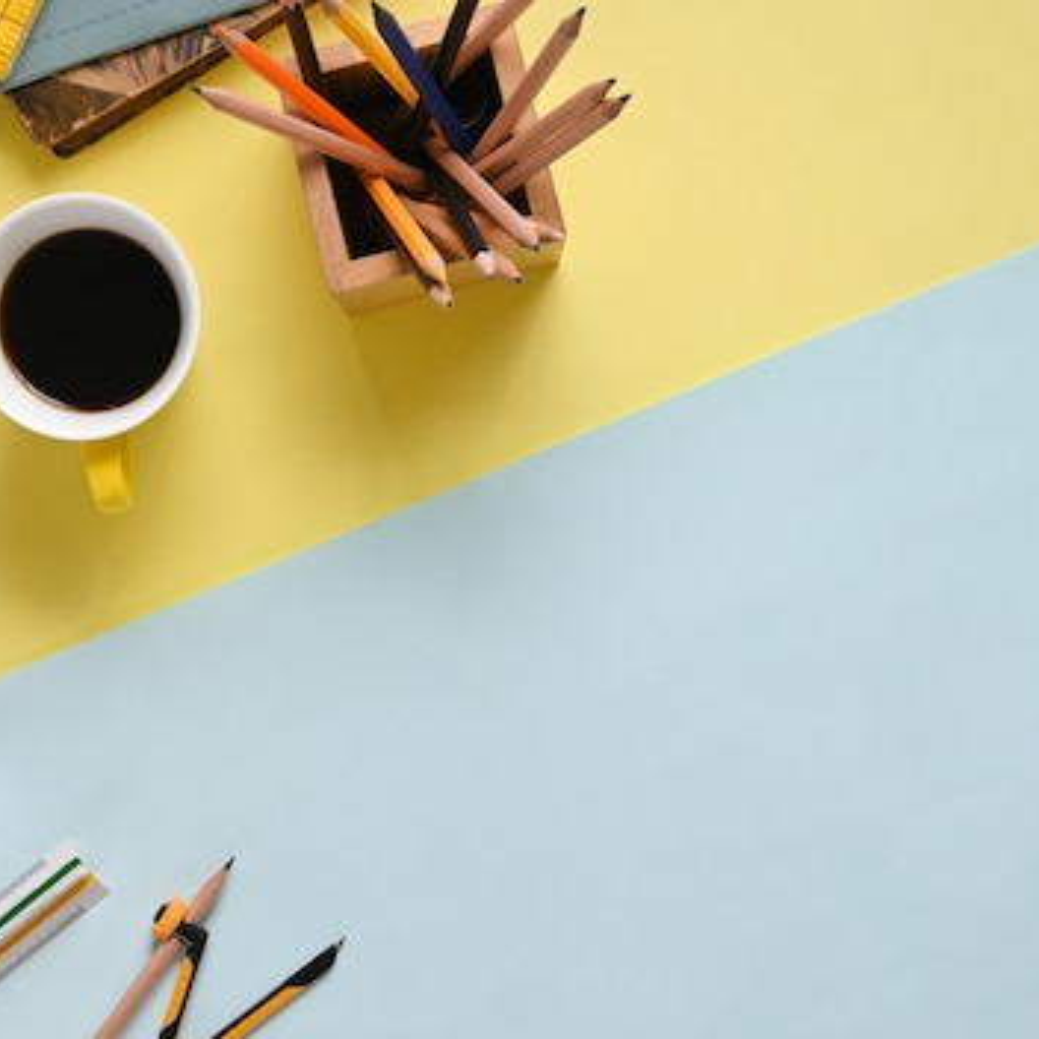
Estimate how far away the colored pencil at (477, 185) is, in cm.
48.7
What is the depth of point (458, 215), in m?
0.492
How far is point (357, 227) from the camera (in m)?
0.518
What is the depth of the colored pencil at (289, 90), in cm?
48.4
